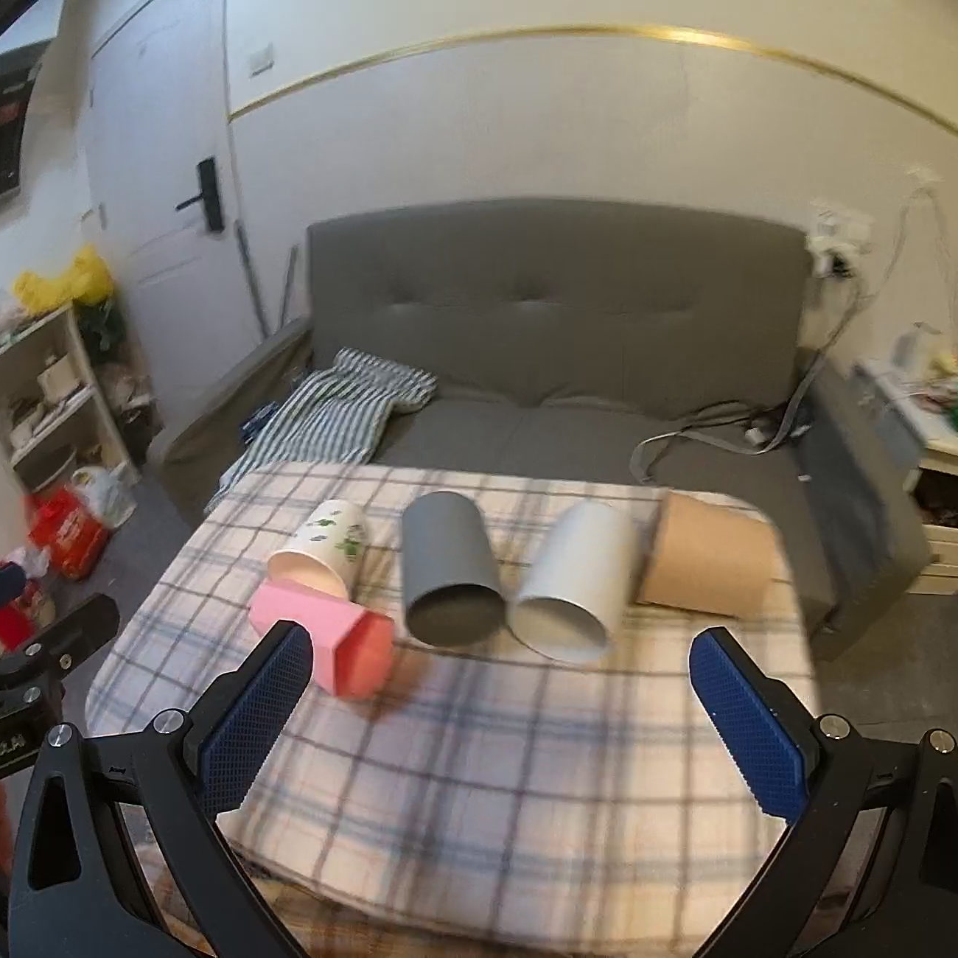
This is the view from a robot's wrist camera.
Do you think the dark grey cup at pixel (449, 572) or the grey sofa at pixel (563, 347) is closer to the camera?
I'd say the dark grey cup.

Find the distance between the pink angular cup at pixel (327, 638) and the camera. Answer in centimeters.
It's about 24.8 centimeters away.

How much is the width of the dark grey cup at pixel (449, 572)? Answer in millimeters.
It measures about 66 millimeters.

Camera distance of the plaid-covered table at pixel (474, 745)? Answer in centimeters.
I'd estimate 25.2 centimeters.

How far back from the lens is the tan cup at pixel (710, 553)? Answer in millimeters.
Its depth is about 275 millimeters.

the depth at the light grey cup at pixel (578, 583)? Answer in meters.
About 0.266 meters.

